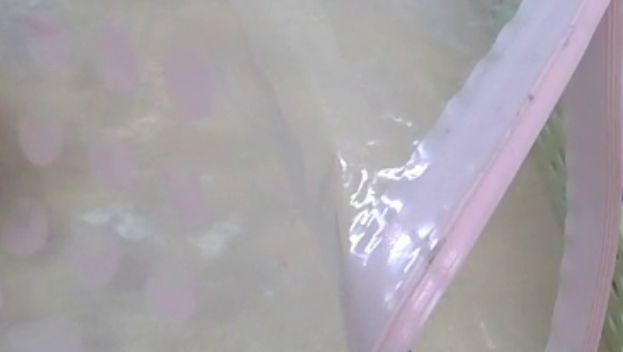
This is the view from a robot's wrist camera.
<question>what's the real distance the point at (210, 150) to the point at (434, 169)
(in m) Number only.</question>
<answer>0.235</answer>
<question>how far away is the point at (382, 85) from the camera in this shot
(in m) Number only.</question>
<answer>0.345</answer>
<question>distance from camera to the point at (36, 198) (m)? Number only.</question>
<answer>0.342</answer>
